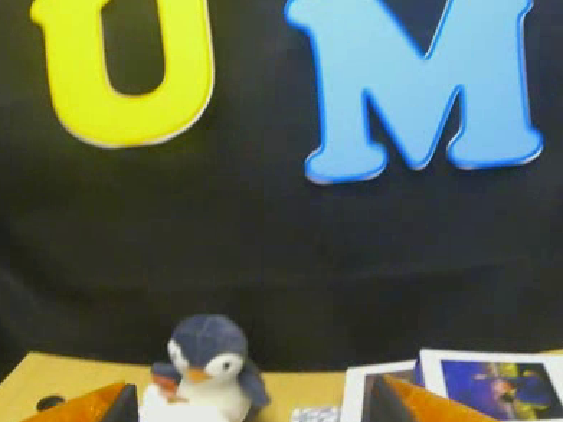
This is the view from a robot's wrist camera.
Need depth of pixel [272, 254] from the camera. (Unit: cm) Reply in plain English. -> Somewhere near 72.5 cm.
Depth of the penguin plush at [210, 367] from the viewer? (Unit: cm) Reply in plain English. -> It's 55.6 cm away.
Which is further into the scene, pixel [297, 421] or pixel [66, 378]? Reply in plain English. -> Pixel [66, 378] is more distant.
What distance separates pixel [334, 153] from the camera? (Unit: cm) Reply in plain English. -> 64.5 cm, roughly.
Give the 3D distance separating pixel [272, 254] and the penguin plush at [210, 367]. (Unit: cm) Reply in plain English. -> Around 23.7 cm, point to point.
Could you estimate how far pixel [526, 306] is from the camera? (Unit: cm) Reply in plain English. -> 67.8 cm or so.
